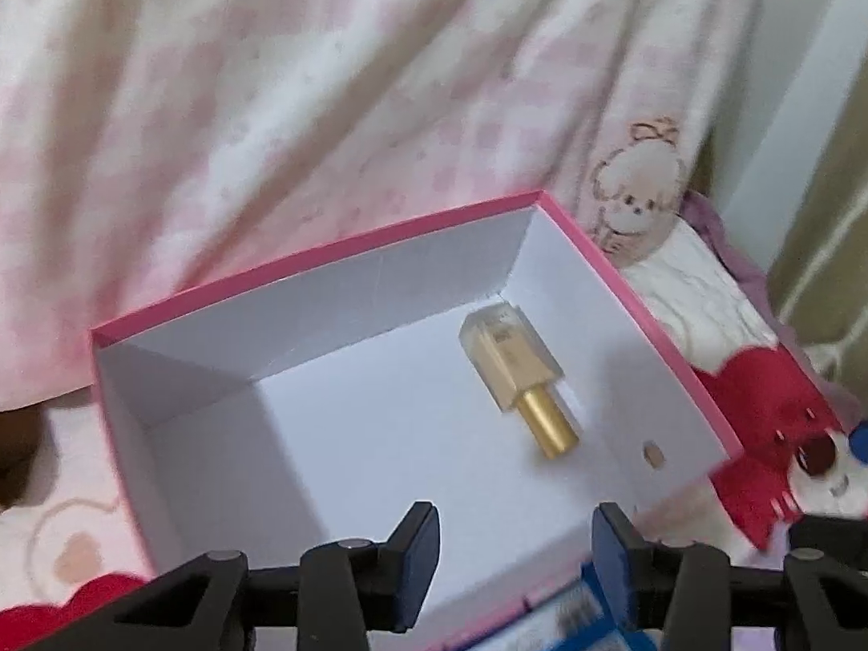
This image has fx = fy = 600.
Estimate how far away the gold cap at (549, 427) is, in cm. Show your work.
Physical span ≈ 4.6 cm
Edges: (526, 390), (565, 452)
Span in pixels = √((565 - 526)² + (452 - 390)²) = 73 px
Depth = focal length × physical span / span in pixels = 600 × 4.6 / 73 = 37.8 cm
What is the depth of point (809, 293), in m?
0.698
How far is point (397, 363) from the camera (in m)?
0.398
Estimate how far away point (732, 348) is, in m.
0.480
